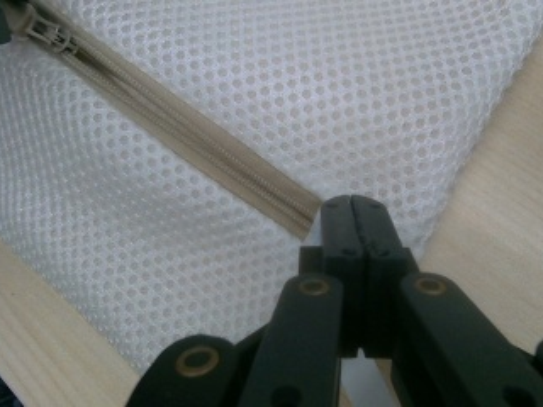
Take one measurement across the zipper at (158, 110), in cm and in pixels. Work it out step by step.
Physical size ≈ 1.2 cm
Edge pixels: (146, 128), (171, 93)
Apparent size = √((171 - 146)² + (128 - 93)²) = 43 px
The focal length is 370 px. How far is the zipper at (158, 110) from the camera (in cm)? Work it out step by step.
Distance from the camera = focal length · physical size / apparent size = 370 · 1.2 / 43 = 10.3 cm
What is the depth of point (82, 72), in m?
0.120
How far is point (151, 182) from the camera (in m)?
0.101
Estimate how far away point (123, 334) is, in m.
0.098
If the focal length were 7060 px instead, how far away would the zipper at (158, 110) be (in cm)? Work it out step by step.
Distance from the camera = focal length · physical size / apparent size = 7060 · 1.2 / 43 = 197.0 cm
